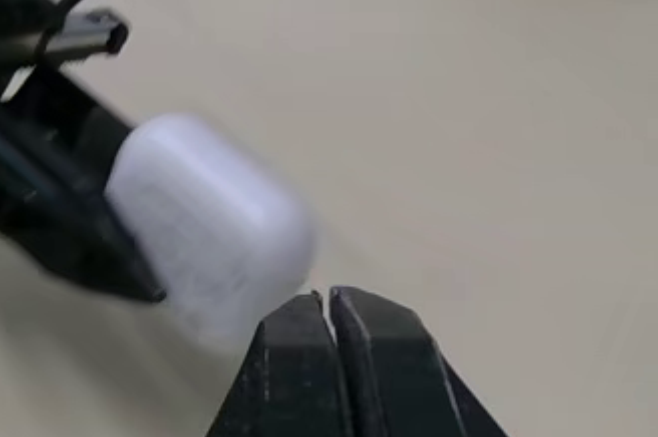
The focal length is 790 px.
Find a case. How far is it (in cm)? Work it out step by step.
Pixel: (207, 227)
Edge pixels: (155, 273), (260, 165)
Apparent size = √((260 - 155)² + (273 - 165)²) = 151 px
Physical size ≈ 3.4 cm
Distance from the camera = focal length × physical size / apparent size = 790 × 3.4 / 151 = 17.8 cm
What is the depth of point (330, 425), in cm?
6.7
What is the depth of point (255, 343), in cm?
7.9
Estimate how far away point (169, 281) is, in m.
0.18
